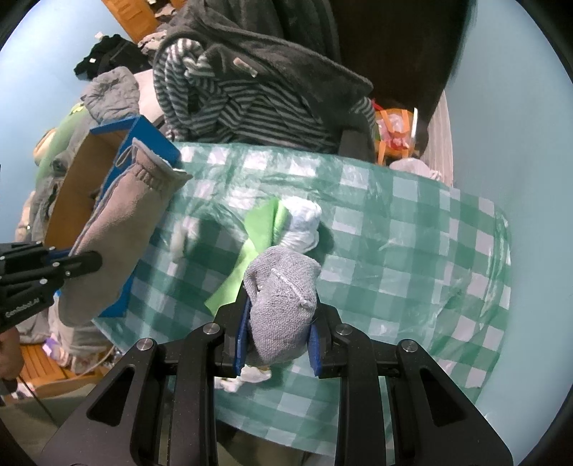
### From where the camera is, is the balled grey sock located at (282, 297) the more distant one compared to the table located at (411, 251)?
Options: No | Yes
No

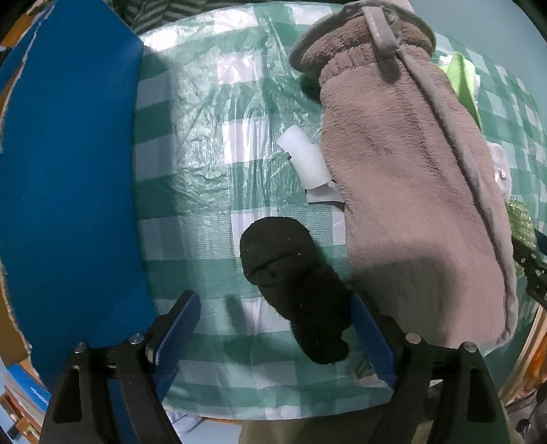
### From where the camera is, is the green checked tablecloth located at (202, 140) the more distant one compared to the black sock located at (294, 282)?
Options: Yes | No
Yes

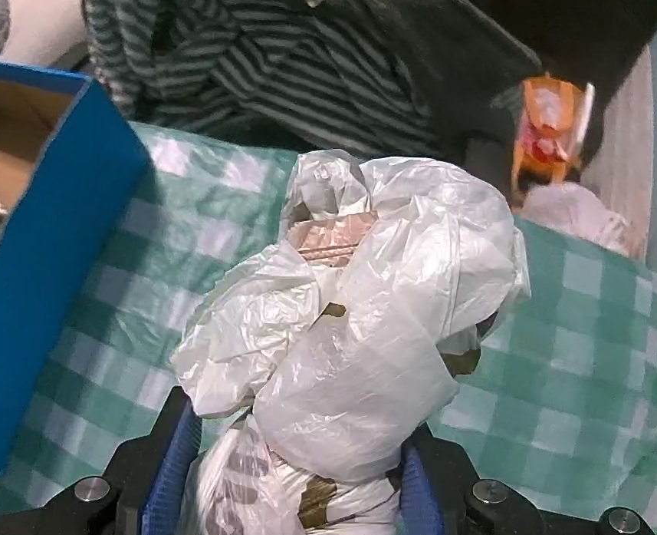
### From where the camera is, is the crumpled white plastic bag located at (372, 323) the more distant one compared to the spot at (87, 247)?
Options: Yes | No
No

